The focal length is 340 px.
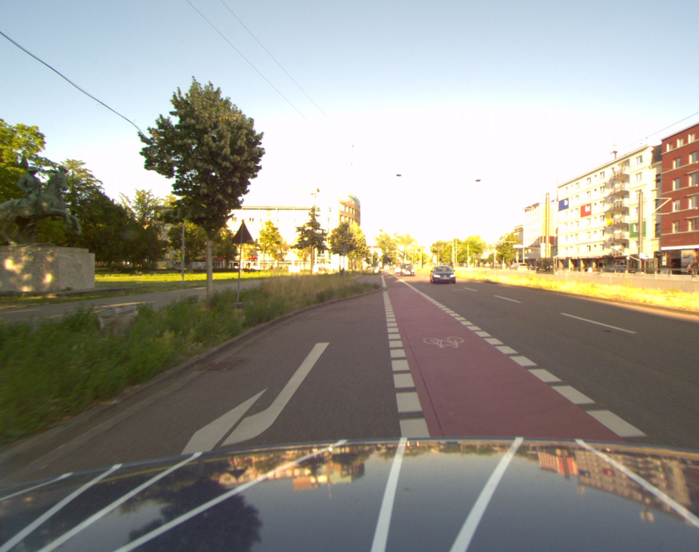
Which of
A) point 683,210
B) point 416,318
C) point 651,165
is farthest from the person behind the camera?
point 651,165

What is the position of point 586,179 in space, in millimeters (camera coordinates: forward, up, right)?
(63764, 20059, 49783)

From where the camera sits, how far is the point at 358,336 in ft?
26.6

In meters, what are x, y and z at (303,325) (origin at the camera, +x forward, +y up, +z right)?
(10.15, -1.40, -1.18)

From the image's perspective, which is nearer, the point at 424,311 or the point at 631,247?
the point at 424,311

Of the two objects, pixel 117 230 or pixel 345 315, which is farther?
pixel 117 230

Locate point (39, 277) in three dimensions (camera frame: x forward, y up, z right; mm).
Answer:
(15139, -8, -11480)

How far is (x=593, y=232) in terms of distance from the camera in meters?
61.8

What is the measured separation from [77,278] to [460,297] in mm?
16148

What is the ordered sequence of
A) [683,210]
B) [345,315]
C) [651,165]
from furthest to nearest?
[651,165], [683,210], [345,315]

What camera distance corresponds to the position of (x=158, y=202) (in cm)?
6389

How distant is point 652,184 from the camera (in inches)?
1828

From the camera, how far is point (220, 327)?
9.11 metres

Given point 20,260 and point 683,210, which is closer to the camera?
point 20,260

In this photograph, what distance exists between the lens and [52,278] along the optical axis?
15.1 meters

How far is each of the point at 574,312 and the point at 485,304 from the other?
3316 millimetres

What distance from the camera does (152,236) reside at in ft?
210

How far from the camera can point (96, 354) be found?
232 inches

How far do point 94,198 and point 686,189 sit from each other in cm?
8199

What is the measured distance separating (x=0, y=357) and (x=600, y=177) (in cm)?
7847

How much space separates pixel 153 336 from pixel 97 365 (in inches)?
105

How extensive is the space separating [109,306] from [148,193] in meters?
60.7

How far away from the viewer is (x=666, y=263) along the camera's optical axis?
4380cm
